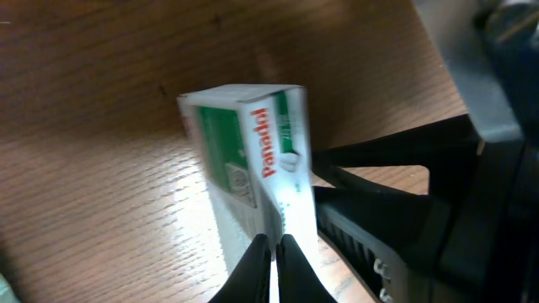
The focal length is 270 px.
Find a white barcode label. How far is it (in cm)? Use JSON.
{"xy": [238, 175], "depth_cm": 9.7}
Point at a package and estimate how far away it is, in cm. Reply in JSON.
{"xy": [246, 118], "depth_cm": 8.1}
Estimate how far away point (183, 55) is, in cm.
11.7
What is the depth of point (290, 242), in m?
0.083
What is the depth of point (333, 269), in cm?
18.2
